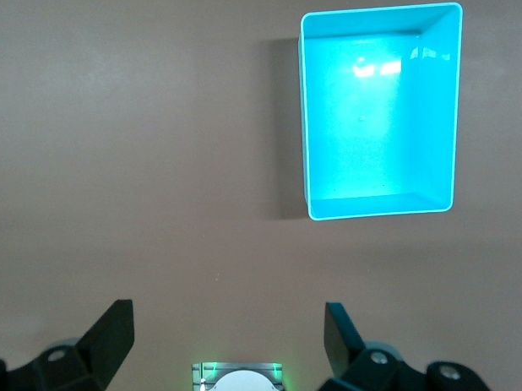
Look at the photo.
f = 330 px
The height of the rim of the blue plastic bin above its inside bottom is 0.097 m.
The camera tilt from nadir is 12 degrees.
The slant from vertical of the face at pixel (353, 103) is 90 degrees.
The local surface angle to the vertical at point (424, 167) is 9 degrees.
